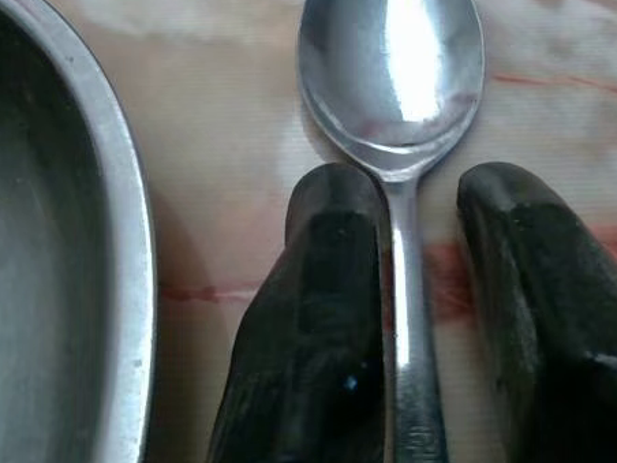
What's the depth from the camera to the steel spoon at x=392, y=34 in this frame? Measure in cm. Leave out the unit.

11.2

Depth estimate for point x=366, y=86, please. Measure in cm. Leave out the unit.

11.0

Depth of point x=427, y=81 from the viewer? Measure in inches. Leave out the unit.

4.3

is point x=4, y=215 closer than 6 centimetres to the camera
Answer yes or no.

No

